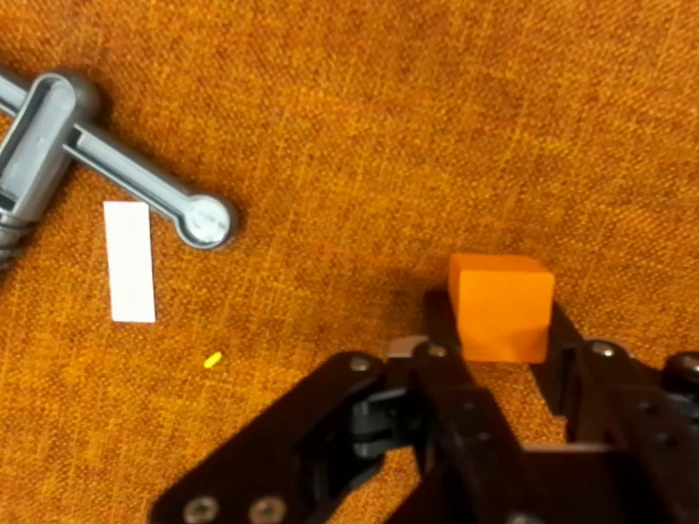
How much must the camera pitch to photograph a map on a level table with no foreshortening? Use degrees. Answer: 10
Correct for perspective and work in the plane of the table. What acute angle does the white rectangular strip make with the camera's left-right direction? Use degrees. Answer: 90
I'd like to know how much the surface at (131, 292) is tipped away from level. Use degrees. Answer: 1
